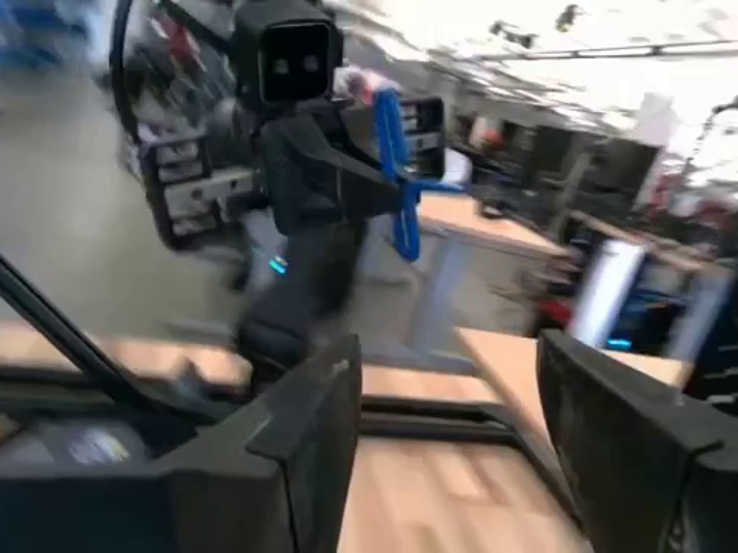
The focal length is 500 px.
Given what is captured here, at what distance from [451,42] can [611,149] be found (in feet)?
6.614

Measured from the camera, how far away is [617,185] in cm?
375.5

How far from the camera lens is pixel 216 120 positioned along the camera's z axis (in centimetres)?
24.8

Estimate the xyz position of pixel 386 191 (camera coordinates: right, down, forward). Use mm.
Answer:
(8, -39, 228)

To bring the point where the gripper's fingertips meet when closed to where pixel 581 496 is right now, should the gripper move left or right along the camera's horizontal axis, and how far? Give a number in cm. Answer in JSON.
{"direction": "right", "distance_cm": 2.1}

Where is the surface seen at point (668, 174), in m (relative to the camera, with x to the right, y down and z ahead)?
(2.390, -0.817, 3.835)

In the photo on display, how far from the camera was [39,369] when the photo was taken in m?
0.558

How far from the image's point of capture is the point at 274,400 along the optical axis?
7.6 centimetres

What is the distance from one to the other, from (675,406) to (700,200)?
14.464 feet

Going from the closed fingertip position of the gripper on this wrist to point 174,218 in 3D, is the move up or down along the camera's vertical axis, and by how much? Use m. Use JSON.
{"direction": "up", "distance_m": 0.045}

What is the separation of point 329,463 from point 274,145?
19.7cm

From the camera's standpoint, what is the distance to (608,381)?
0.257ft

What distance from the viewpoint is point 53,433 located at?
0.473 meters

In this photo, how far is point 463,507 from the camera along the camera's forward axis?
0.572m

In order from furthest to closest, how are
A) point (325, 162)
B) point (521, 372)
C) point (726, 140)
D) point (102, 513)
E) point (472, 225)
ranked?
point (726, 140) → point (472, 225) → point (521, 372) → point (325, 162) → point (102, 513)

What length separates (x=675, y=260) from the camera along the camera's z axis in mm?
2944

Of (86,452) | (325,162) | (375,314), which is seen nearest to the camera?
(325,162)

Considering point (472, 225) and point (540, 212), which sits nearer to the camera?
point (472, 225)

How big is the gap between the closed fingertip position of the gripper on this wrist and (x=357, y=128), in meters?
0.186

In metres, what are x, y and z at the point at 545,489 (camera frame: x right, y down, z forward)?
(0.232, 0.281, 0.645)

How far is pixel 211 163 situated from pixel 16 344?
49.9cm

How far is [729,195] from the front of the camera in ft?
11.607

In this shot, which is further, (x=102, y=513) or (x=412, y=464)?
(x=412, y=464)

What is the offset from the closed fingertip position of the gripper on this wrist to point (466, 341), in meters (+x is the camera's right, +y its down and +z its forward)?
(0.191, 0.120, 0.938)

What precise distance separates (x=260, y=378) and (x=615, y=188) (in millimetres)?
3865

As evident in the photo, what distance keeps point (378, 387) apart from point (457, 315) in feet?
7.845
